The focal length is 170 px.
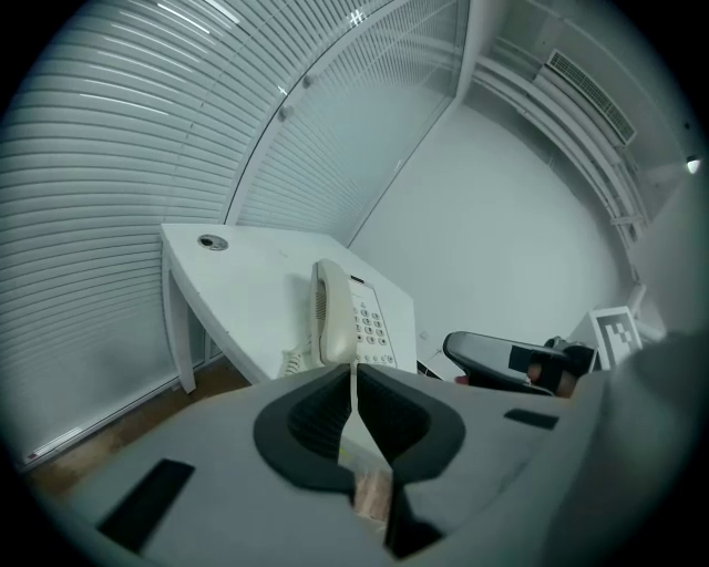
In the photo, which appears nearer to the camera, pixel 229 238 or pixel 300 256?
pixel 229 238

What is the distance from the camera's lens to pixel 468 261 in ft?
4.04

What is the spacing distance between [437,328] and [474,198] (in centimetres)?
117.1

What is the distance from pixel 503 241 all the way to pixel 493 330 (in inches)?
32.30

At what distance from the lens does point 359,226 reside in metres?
1.33

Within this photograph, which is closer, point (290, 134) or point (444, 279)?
point (290, 134)

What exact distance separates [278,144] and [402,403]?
0.57m

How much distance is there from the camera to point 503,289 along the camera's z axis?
1198mm

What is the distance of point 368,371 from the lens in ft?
0.31

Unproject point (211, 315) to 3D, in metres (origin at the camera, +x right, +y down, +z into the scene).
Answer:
(-0.197, 0.044, 0.186)

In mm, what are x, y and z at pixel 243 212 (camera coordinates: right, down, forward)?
(-328, -210, 417)

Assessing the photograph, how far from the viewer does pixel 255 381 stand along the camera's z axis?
0.19 meters

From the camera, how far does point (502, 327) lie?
1.26 metres

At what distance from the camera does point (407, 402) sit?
62mm

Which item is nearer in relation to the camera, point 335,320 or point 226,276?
point 335,320

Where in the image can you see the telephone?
(349, 321)

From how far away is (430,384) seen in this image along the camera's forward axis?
0.236ft

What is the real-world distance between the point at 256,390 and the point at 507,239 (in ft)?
5.75
